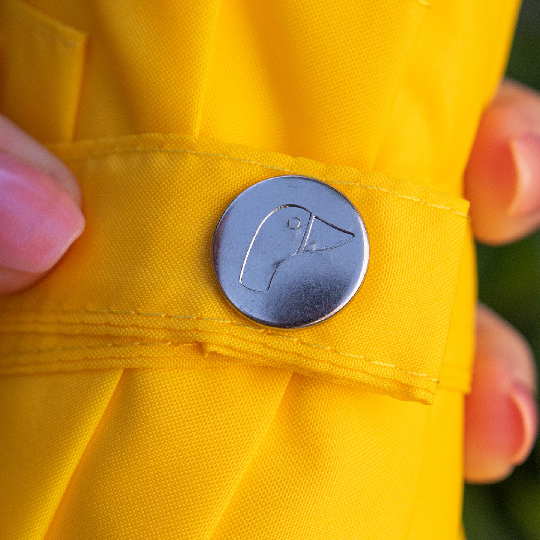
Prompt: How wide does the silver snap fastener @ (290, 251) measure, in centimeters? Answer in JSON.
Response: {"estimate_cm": 1.5}

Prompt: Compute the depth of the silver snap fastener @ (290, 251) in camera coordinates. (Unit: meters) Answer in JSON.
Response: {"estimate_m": 0.075}

